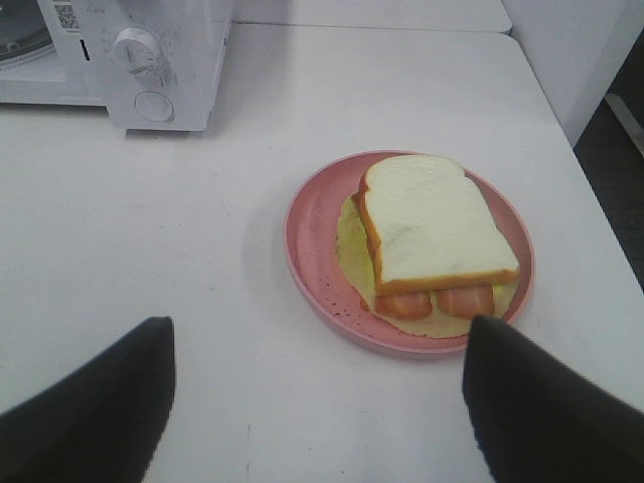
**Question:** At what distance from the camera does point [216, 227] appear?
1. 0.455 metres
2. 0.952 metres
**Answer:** 1. 0.455 metres

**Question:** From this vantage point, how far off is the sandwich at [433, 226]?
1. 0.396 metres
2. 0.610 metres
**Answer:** 1. 0.396 metres

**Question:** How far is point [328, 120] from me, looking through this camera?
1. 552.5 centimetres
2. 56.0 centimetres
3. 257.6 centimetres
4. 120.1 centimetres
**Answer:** 2. 56.0 centimetres

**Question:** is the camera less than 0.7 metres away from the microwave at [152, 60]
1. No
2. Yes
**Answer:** 2. Yes

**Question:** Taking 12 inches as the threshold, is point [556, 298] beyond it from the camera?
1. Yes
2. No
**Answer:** 1. Yes

